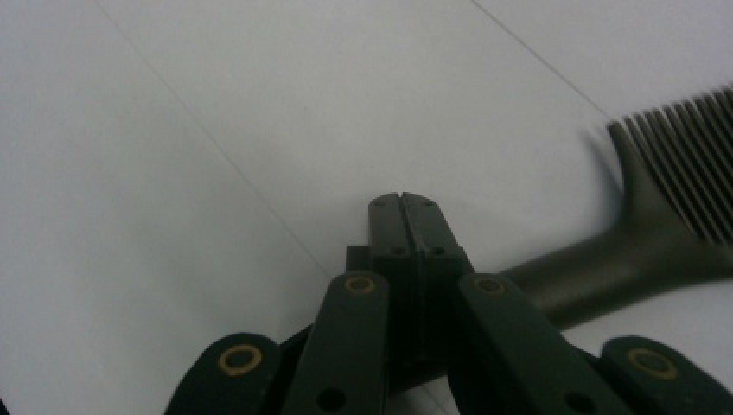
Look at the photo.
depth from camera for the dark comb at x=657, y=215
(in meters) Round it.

0.10 m

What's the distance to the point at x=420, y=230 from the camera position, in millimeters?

82 mm

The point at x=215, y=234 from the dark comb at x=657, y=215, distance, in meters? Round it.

0.13 m

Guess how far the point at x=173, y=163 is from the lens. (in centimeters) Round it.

13 cm

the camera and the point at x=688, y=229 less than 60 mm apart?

no

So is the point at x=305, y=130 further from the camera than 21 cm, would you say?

no

